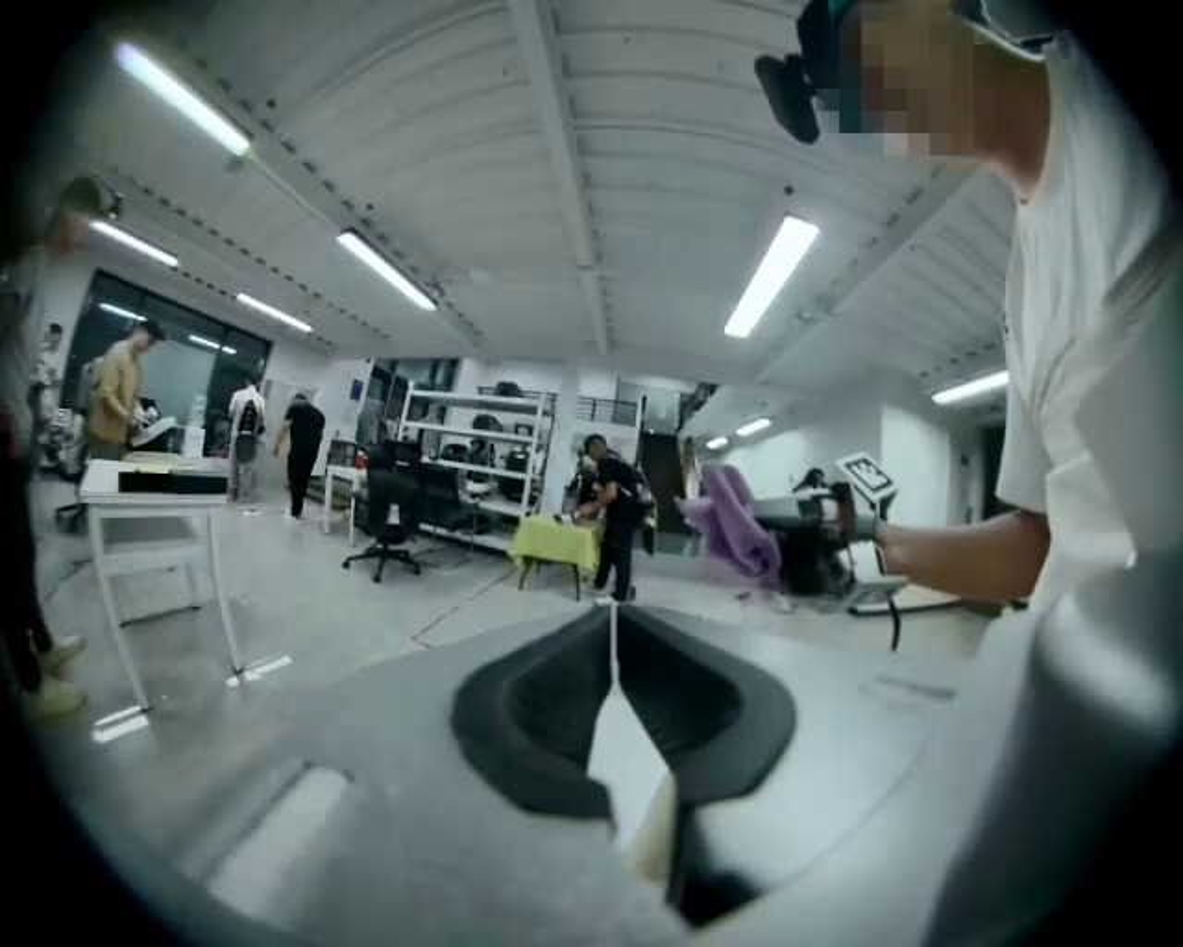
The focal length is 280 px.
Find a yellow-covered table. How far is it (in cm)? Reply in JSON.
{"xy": [551, 542], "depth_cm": 239.2}
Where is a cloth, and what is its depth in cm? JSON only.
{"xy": [732, 528], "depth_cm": 24.9}
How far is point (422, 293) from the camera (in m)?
2.16
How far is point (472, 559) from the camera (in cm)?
290.4
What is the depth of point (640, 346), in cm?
365.0
